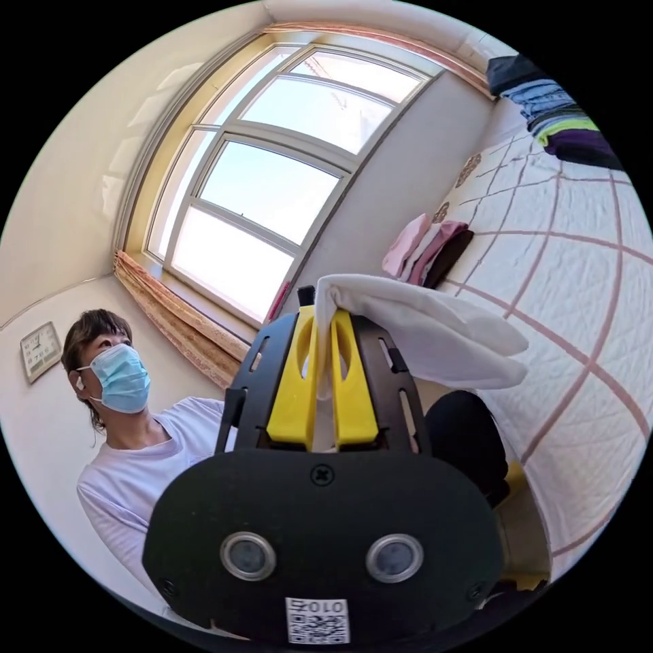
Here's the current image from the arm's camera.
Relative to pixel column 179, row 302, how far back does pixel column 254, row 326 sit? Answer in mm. 362
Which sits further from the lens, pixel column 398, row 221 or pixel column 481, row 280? pixel column 398, row 221
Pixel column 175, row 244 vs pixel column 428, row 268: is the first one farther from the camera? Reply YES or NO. YES
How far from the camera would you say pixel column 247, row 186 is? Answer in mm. 1039
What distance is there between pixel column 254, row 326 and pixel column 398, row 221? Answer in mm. 1184
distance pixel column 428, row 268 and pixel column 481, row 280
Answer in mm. 208
